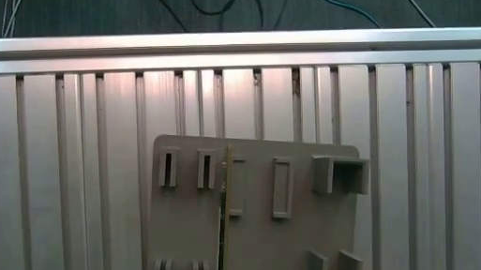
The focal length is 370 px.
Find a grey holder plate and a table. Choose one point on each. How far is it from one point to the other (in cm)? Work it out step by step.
Grey holder plate: pixel (290, 252), depth ≈ 37.4 cm
Table: pixel (37, 225), depth ≈ 37.2 cm
Difference in the image plane ≈ 25.6 cm
Depth difference = 37.4 - 37.2 = 0.2 cm
Distance = sqrt(difference in the image plane^2 + depth difference^2) = sqrt(25.6^2 + 0.2^2) = 25.6 cm
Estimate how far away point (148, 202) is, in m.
0.376
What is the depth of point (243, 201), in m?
0.365
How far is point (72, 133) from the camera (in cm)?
37.2
